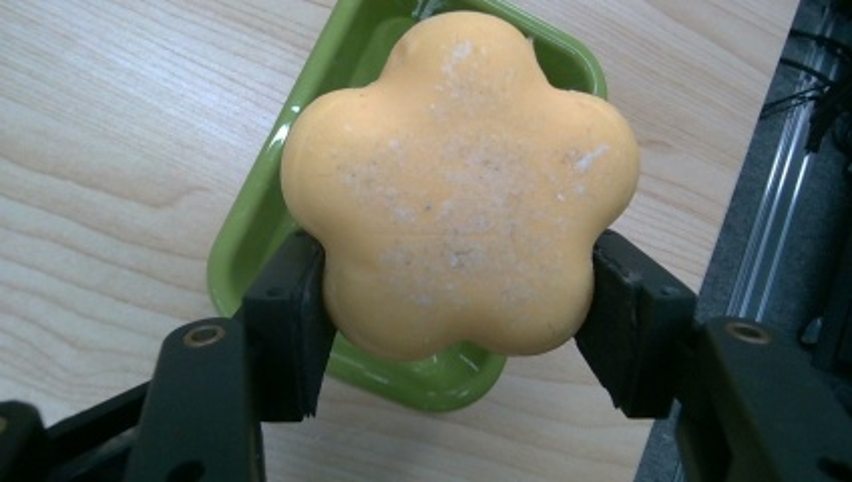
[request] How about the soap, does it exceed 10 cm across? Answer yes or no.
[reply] No
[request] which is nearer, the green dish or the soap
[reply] soap
